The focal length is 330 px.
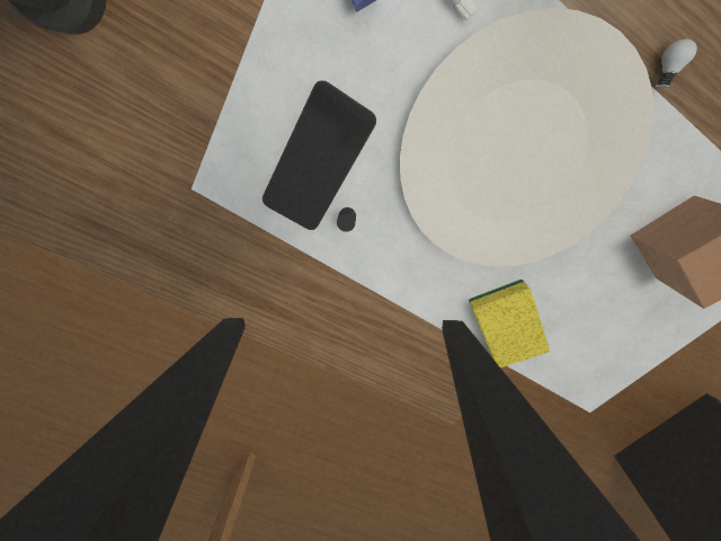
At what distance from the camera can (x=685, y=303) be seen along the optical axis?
44.6 centimetres

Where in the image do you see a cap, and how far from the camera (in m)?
(346, 219), 0.377 m

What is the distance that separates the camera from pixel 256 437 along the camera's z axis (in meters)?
1.86

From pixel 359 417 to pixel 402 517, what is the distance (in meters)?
1.00

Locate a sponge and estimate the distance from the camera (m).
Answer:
[510,324], 0.437 m

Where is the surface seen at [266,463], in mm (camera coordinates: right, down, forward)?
(-556, 1142, 1970)

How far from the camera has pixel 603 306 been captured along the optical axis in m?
0.45

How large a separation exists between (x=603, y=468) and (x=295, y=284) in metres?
2.34

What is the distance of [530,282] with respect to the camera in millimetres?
438

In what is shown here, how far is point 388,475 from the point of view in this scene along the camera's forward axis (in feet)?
6.51

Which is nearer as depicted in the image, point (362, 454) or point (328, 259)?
point (328, 259)

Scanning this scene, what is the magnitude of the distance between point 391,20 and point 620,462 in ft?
7.82

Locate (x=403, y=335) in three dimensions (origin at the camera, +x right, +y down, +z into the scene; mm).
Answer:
(63, 94, 484)

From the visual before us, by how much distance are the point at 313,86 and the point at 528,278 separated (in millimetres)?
346

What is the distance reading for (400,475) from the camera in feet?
6.50

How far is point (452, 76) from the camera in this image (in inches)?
12.65

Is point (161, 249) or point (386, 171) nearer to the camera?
point (386, 171)

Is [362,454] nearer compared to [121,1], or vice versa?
[121,1]

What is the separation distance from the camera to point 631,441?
1.78m

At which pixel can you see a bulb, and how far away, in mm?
(676, 60), 304 mm

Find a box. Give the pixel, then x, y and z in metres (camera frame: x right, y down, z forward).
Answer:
[686,249], at (0.334, -0.021, 0.342)

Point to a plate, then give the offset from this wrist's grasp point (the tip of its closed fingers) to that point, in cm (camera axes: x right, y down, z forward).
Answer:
(526, 136), offset (18.3, -16.1, 22.5)

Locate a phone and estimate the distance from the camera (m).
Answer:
[318,154], 0.364 m
